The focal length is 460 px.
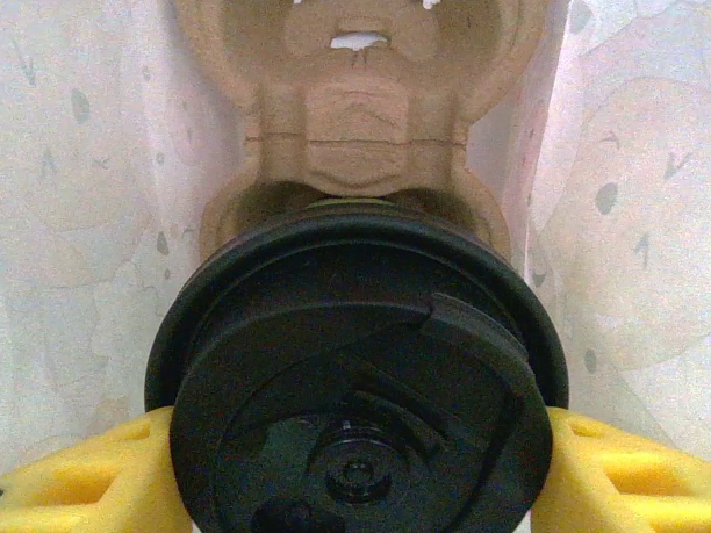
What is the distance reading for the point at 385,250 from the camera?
8.4 cm

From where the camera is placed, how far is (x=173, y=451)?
0.077 m

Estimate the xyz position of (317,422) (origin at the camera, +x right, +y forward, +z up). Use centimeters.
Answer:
(-0.6, 7.6, -2.6)

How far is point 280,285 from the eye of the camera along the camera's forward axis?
77 mm

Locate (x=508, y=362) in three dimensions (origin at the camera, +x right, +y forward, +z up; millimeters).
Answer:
(24, 73, -15)

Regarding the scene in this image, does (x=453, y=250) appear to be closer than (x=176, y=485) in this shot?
No

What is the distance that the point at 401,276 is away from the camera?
0.077 m

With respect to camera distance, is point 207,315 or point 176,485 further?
point 207,315

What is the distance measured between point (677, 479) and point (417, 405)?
0.038 meters

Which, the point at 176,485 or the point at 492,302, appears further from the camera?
the point at 492,302

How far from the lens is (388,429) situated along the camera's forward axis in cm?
7.6

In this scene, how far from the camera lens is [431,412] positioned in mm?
75

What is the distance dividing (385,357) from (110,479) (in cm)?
4.5

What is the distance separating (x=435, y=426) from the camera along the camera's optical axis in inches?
2.99

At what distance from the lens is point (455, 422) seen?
7.6cm

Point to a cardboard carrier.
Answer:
[354,117]

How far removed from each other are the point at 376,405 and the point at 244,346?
0.023 m

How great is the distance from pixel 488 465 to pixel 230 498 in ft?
0.148
